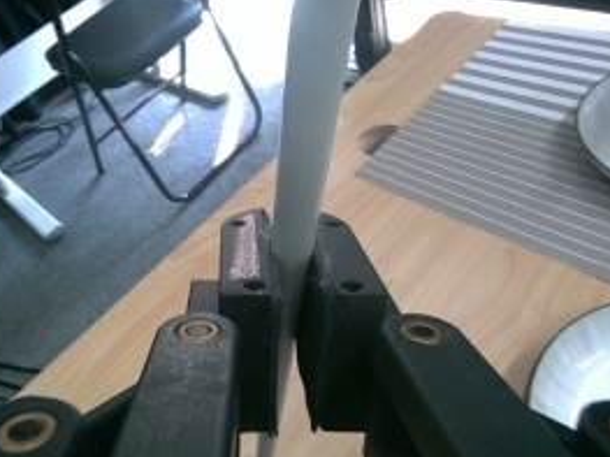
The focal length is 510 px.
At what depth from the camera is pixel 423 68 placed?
23.71 inches

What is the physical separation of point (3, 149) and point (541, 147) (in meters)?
1.910

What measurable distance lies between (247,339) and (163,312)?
1.264 feet

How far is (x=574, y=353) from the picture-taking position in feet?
1.086

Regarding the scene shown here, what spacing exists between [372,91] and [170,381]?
1.862 feet

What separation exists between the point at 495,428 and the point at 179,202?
1.456 metres

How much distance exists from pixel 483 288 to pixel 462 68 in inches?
11.47

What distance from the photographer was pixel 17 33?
5.618 ft

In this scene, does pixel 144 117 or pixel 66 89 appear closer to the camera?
pixel 144 117

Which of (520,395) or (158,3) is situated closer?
(520,395)

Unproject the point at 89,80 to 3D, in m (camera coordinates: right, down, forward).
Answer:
(-0.527, -0.365, 1.178)

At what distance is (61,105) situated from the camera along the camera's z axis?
195.6cm

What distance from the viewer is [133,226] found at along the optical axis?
56.43 inches

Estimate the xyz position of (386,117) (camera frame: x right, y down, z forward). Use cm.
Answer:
(8.4, -11.9, 55.9)

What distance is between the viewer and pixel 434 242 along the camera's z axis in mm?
439

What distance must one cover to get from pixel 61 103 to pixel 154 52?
3.162 feet

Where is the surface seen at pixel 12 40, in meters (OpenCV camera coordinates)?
(-1.058, -0.685, 1.706)

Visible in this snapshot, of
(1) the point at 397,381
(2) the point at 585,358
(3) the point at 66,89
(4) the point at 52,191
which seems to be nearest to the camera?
(1) the point at 397,381

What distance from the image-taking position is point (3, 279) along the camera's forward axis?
4.567 feet

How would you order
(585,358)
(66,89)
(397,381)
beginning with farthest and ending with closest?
(66,89) → (585,358) → (397,381)

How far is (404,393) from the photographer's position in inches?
2.56

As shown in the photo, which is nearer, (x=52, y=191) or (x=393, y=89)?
(x=393, y=89)

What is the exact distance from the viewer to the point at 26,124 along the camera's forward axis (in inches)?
73.71
